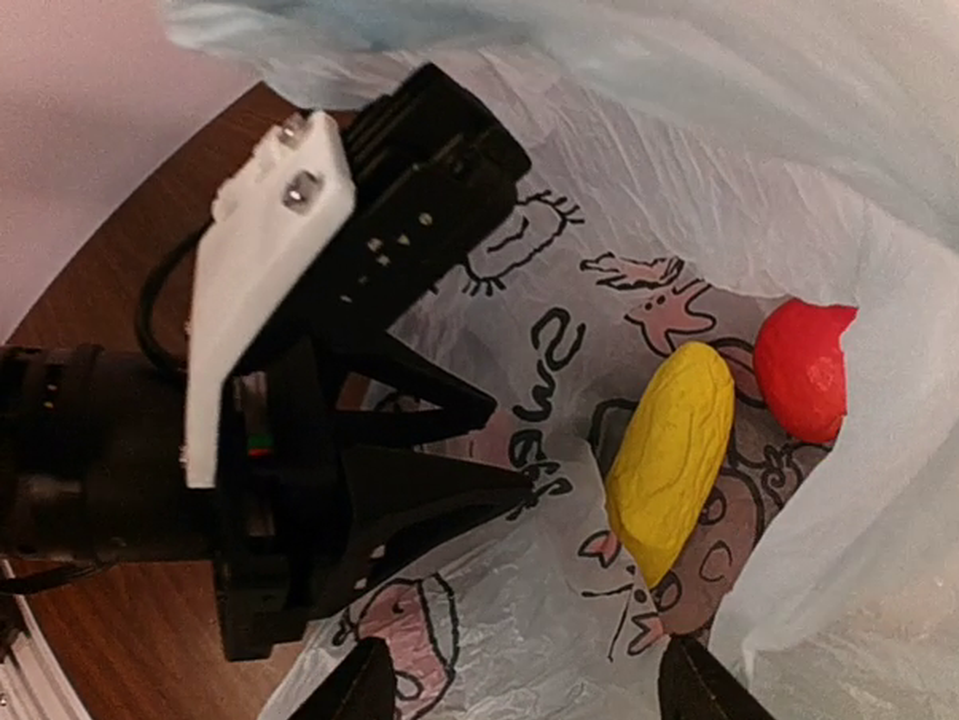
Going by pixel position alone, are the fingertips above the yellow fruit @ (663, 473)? No.
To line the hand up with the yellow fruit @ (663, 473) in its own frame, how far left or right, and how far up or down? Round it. Right 6 cm, down 4 cm.
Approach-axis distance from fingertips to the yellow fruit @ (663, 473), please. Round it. 13 cm.
